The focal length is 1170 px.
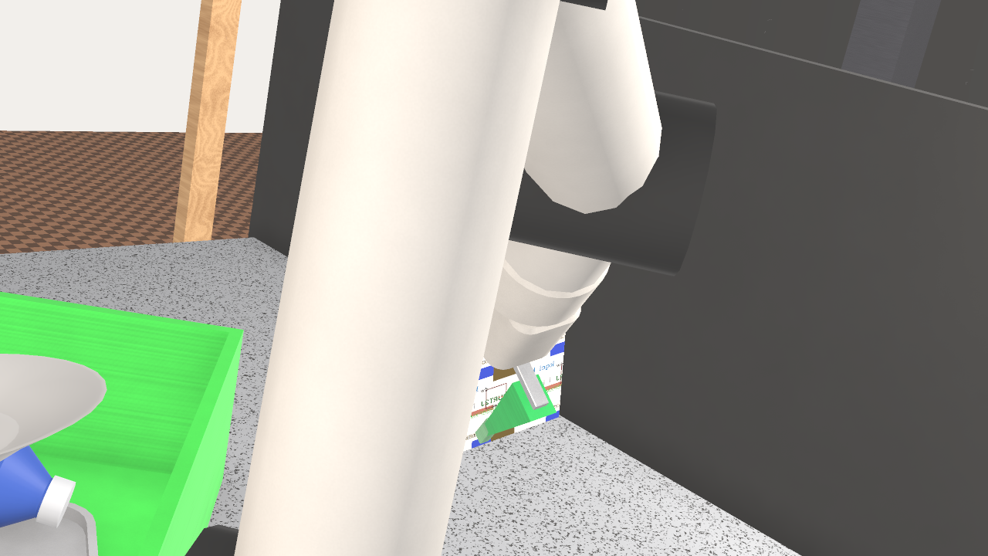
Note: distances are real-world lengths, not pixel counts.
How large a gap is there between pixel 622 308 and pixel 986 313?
32.0 centimetres

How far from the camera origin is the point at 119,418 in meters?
0.83

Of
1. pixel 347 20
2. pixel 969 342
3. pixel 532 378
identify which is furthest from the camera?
pixel 969 342

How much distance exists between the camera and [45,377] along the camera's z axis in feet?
2.30

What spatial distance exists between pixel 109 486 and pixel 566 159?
1.588ft

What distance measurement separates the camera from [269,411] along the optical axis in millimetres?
363

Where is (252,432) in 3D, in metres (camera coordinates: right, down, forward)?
(-0.195, 0.125, 0.943)

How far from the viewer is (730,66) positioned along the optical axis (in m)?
0.94

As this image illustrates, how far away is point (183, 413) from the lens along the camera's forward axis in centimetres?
83.4

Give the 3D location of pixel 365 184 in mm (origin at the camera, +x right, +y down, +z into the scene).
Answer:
(-37, -27, 335)

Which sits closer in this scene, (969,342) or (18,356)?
(18,356)

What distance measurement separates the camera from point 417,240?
13.25 inches

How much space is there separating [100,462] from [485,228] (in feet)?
1.93

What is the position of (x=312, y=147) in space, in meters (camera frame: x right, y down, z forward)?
(-0.055, -0.039, 0.352)

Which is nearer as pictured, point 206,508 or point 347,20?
point 347,20

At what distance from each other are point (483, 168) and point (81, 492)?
1.872 ft

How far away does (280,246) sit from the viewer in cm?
138.9

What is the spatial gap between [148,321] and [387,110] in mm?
530

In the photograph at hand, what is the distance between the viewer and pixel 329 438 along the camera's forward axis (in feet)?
1.14

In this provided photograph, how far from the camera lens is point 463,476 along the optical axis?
3.086 feet

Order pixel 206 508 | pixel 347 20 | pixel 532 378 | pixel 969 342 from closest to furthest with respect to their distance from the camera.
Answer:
pixel 347 20
pixel 532 378
pixel 206 508
pixel 969 342

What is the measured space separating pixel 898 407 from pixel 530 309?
0.36 meters
